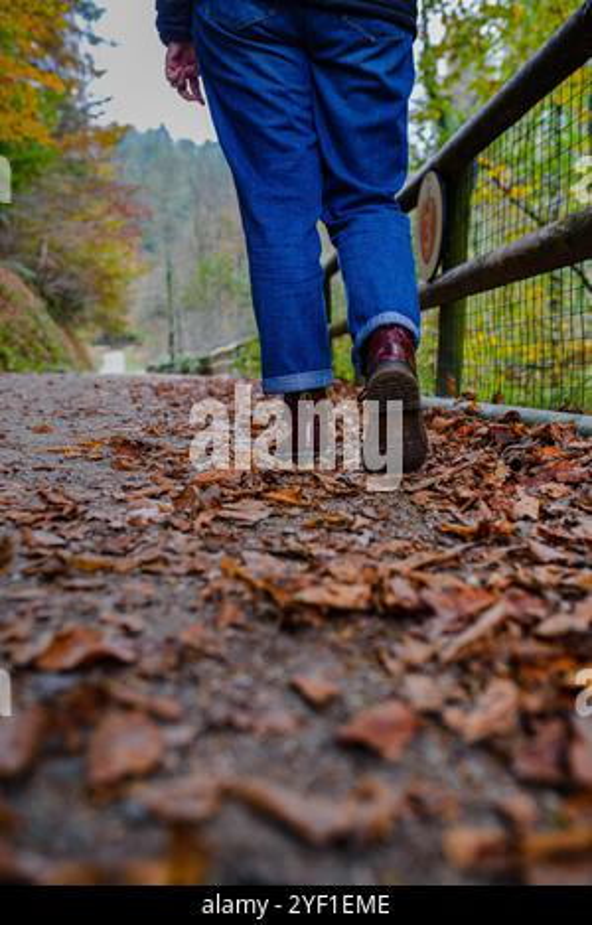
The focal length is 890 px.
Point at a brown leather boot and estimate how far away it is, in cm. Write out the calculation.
Location: (397, 387)
Edges: (379, 328), (419, 468)
Apparent span = sqrt((419 - 379)^2 + (468 - 328)^2) = 146 px
Real span: about 30.3 cm
Depth = focal length * real span / apparent span = 890 * 30.3 / 146 = 184.7 cm
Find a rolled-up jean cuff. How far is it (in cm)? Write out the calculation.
Location: (298, 381)
Edges: (263, 387), (332, 375)
Apparent span = sqrt((332 - 263)^2 + (387 - 375)^2) = 70 px
Real span: about 15.4 cm
Depth = focal length * real span / apparent span = 890 * 15.4 / 70 = 195.8 cm
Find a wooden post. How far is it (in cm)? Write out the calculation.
Location: (448, 261)
Edges: (446, 395), (462, 170)
Apparent span = sqrt((462 - 446)^2 + (395 - 170)^2) = 226 px
Real span: about 80.5 cm
Depth = focal length * real span / apparent span = 890 * 80.5 / 226 = 317.0 cm
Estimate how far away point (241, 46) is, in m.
1.89
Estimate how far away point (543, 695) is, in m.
1.11
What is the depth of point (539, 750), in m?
1.04
